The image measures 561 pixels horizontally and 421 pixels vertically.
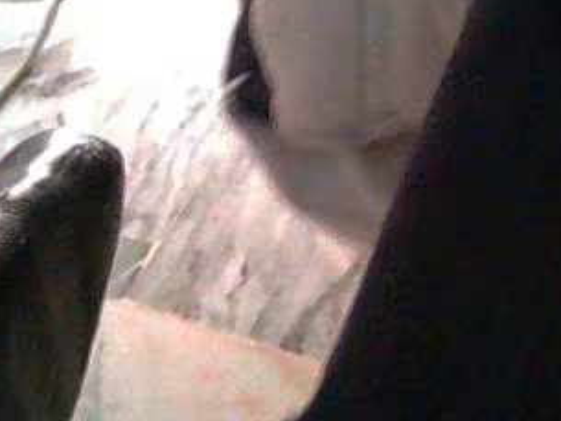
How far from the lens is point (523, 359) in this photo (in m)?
0.10

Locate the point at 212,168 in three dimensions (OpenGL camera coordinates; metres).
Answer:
(-0.095, 0.061, -1.046)

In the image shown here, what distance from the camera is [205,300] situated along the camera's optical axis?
93.4cm

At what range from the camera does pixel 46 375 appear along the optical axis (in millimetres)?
79

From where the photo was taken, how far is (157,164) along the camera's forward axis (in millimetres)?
1080

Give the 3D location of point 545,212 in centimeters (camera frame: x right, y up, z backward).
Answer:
(3.5, 0.0, -9.8)

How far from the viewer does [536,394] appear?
0.10m

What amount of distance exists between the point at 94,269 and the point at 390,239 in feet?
0.13

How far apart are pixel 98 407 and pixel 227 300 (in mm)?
188

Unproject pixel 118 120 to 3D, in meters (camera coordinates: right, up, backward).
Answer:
(-0.251, 0.142, -1.160)

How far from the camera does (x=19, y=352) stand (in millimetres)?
71

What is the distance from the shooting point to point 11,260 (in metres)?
0.07

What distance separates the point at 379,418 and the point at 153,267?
35.56 inches

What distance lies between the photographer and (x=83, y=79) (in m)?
1.25

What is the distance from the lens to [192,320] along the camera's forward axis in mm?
924
